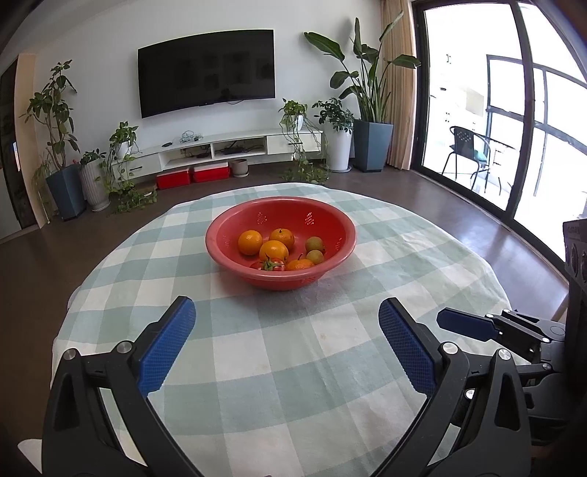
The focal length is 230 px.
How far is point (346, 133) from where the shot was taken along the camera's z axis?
6.427 ft

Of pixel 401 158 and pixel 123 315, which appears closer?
pixel 123 315

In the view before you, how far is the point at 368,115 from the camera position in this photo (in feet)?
6.278

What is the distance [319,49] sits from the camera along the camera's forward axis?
5.374 feet

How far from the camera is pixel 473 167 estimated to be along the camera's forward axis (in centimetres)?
181.6

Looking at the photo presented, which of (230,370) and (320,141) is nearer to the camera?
(230,370)

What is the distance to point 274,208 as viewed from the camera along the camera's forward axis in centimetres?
37.1

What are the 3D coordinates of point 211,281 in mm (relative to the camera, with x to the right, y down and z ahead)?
(-100, 62, 286)

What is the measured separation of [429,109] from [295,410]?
298.0 cm

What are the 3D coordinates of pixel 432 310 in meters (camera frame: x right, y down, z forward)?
(0.180, 0.093, 0.226)

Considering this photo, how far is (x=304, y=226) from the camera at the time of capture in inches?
14.46

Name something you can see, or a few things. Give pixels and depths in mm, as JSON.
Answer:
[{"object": "round worktop", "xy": [330, 349], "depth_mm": 203}, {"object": "round red plastic colander bowl", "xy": [281, 242], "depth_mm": 307}, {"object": "green stalk", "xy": [272, 265], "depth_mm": 244}]

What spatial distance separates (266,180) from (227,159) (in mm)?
454

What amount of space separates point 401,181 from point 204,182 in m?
1.947

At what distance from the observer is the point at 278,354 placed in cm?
20.0

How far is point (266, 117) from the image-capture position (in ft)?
6.776

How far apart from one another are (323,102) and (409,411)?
2.470m

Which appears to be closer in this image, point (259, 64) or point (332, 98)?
point (259, 64)
